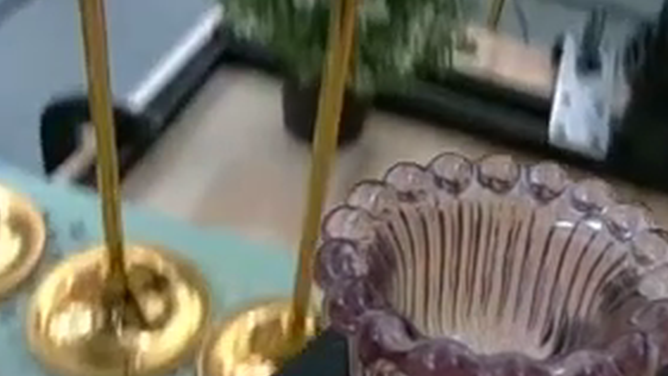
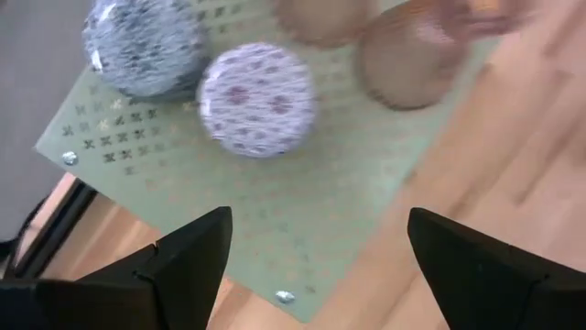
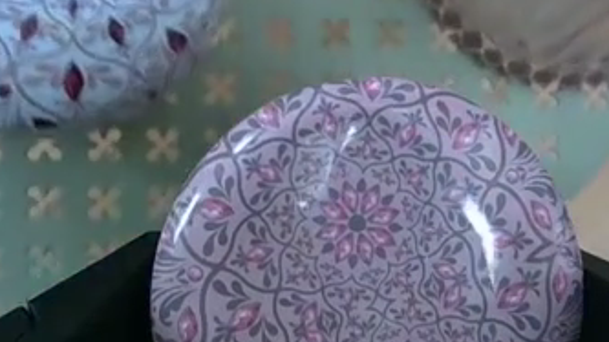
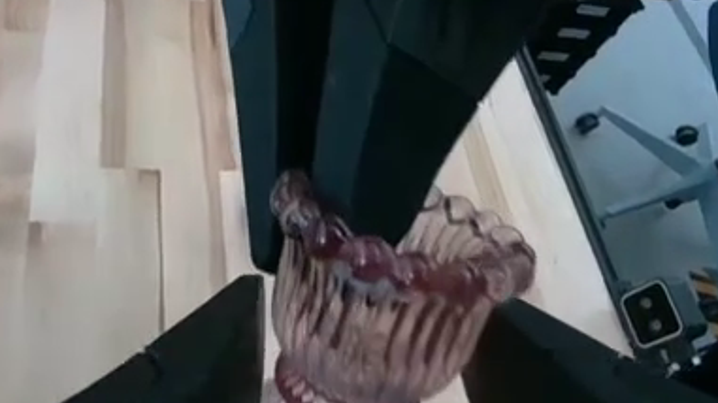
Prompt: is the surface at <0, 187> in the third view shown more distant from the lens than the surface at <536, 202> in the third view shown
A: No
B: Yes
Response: B

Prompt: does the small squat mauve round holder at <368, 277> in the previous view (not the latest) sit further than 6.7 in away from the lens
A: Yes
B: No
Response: B

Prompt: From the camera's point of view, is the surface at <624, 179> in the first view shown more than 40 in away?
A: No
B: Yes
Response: A

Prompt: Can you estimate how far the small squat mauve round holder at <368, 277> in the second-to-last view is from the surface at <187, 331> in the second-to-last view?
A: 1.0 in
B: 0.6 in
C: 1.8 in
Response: A

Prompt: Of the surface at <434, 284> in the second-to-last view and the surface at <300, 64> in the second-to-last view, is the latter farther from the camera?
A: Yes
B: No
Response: A

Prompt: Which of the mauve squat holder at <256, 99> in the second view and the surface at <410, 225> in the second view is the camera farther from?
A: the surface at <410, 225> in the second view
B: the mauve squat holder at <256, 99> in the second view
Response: B

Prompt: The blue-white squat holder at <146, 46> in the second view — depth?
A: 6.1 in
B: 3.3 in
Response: A

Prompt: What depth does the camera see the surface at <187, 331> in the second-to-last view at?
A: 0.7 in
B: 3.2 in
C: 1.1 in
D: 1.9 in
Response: B

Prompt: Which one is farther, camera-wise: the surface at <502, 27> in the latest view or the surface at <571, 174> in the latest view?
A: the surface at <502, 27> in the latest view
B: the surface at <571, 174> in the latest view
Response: B

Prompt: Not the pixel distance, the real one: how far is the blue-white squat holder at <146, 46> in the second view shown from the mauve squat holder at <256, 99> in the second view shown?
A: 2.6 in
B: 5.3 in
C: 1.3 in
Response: A

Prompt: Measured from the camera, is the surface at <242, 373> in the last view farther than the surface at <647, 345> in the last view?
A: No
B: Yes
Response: A

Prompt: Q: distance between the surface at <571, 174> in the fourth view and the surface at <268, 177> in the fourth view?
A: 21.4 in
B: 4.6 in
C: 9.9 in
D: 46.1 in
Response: A

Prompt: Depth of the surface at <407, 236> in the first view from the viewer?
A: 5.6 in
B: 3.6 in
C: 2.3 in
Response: B

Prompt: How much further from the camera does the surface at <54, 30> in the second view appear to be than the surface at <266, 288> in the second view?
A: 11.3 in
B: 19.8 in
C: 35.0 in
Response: C

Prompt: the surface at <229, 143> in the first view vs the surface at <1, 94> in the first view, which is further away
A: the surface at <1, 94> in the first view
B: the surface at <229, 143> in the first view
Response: A

